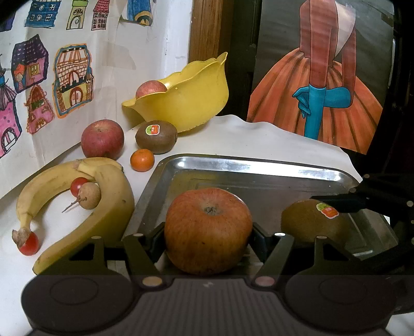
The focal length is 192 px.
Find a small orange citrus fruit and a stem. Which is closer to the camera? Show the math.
Small orange citrus fruit: pixel (142, 160), depth ≈ 24.3 cm
Stem: pixel (77, 200), depth ≈ 16.8 cm
Compare the depths: 16.8 < 24.3
Answer: stem
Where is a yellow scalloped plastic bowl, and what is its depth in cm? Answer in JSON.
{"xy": [191, 103], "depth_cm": 28.5}
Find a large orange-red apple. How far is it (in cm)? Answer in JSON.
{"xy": [208, 230], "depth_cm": 11.0}
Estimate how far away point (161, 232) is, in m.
0.117
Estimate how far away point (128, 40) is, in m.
0.280
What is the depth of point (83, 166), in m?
0.198
